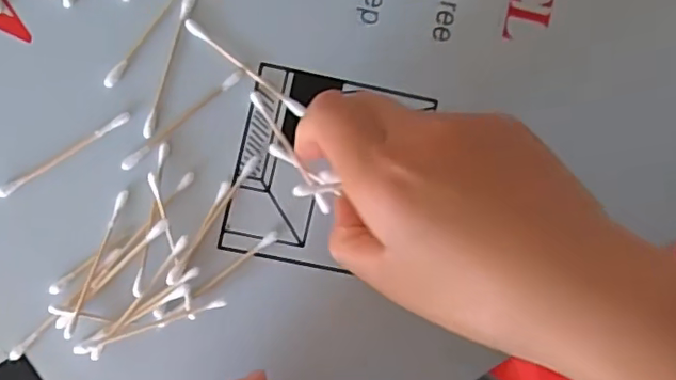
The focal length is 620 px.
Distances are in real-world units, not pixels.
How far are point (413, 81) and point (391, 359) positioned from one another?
0.144 metres

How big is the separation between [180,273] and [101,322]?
0.045 metres

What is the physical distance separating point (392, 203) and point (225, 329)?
0.516 feet

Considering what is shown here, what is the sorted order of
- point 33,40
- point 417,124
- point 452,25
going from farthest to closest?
point 452,25 → point 33,40 → point 417,124

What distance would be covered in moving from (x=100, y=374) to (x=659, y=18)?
341mm

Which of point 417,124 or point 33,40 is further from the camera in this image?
point 33,40

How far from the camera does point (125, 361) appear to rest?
0.298 meters

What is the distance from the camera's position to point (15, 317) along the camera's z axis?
0.277 meters

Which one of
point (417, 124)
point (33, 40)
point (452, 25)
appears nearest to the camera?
point (417, 124)

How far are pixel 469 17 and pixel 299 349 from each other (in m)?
0.193

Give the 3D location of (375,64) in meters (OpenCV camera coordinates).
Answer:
(0.017, -0.062, 0.311)

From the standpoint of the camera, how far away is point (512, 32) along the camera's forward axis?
12.87 inches

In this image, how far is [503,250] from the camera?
8.21 inches

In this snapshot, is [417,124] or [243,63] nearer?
[417,124]

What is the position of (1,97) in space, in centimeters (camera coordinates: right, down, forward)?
(-15.8, -4.3, 27.2)

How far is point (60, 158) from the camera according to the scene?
0.279m

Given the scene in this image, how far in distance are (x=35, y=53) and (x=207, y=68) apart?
3.21 inches

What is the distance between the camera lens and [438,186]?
211mm

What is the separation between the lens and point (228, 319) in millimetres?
331

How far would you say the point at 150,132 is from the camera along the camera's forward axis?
0.937ft

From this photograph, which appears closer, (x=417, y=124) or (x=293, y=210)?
(x=417, y=124)

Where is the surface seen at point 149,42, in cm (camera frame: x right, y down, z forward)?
(-8.9, -7.0, 28.5)

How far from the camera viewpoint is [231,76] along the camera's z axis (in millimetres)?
293
